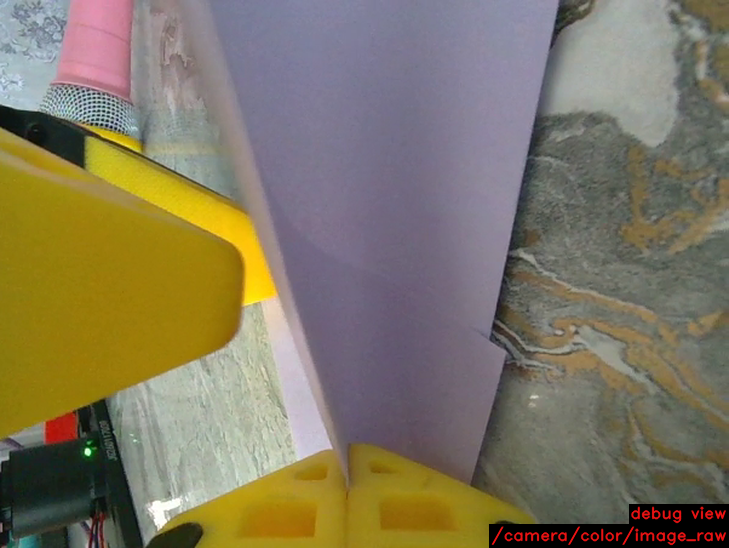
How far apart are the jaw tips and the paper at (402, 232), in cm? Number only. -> 4.8
